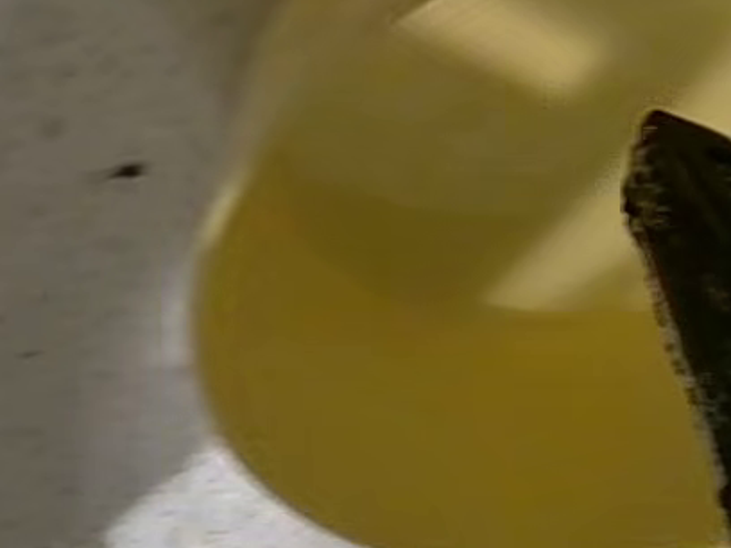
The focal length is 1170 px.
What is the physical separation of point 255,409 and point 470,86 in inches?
2.43

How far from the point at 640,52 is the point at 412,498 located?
0.08 meters

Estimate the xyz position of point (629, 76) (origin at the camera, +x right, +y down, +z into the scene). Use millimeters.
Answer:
(41, -32, 193)

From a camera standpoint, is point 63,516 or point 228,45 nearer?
point 228,45

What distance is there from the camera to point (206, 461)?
0.25 m

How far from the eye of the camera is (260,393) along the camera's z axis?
0.566ft

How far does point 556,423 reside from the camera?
204 mm

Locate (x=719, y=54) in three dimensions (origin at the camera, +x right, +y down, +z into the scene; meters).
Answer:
(0.055, -0.035, 0.194)

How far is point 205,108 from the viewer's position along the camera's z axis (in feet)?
0.60

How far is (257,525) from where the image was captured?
0.27 m

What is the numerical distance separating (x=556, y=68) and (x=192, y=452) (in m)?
0.11

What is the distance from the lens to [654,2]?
0.18 metres

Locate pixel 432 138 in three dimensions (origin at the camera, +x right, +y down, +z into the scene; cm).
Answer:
(1.0, -2.3, 19.5)

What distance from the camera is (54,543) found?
25.9cm

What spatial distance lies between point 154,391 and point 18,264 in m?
0.04

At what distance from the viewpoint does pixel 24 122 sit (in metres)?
0.18

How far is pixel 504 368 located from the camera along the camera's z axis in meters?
0.21

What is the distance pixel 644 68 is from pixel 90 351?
111 mm

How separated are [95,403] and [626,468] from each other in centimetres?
9.9
